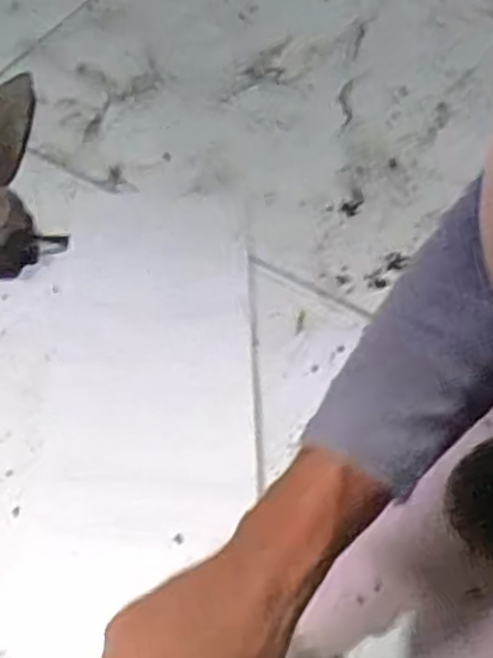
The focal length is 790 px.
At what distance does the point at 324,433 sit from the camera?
17.19 inches

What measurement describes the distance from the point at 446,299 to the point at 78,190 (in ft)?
1.41

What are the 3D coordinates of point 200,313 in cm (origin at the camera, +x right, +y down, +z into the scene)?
(-4.1, -1.3, 68.7)

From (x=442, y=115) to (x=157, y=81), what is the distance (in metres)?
0.31

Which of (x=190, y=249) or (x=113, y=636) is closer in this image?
(x=113, y=636)

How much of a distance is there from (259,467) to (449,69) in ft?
1.83

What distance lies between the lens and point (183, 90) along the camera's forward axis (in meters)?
0.87

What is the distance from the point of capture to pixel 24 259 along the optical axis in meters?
0.69

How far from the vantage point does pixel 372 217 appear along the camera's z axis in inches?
30.59

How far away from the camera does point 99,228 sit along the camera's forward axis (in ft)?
2.38

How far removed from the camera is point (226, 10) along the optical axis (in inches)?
37.80

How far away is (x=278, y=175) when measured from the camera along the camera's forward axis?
794 millimetres

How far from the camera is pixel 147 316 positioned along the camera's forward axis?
2.233 feet

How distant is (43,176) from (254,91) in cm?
25.9

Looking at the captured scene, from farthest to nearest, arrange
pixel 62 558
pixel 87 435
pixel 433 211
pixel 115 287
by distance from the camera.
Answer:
pixel 433 211 → pixel 115 287 → pixel 87 435 → pixel 62 558

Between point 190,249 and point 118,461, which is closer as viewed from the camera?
point 118,461

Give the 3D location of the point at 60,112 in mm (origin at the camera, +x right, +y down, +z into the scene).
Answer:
(-195, -227, 821)

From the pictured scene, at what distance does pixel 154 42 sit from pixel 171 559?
0.62 m

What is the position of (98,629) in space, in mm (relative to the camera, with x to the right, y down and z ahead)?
(-99, 201, 519)

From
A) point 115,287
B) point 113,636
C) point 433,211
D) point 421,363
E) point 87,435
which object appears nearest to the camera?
point 113,636

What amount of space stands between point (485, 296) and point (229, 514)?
0.25m

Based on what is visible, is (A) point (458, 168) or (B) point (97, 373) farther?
(A) point (458, 168)

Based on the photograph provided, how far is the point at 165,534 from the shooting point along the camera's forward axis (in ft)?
1.83
